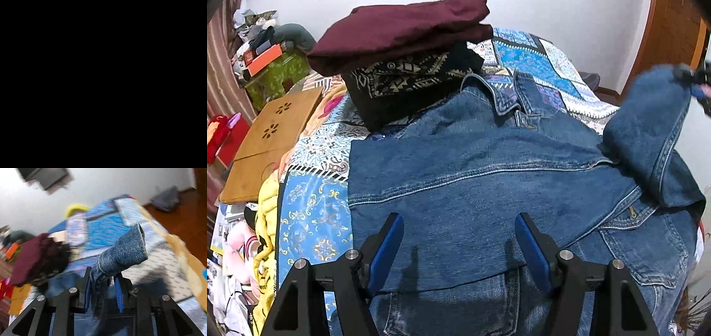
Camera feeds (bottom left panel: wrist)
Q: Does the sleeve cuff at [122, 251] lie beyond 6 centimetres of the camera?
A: yes
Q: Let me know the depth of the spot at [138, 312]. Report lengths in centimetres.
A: 5.5
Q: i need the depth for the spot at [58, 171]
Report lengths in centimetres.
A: 89.8
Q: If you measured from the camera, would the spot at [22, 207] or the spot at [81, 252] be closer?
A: spot at [81, 252]
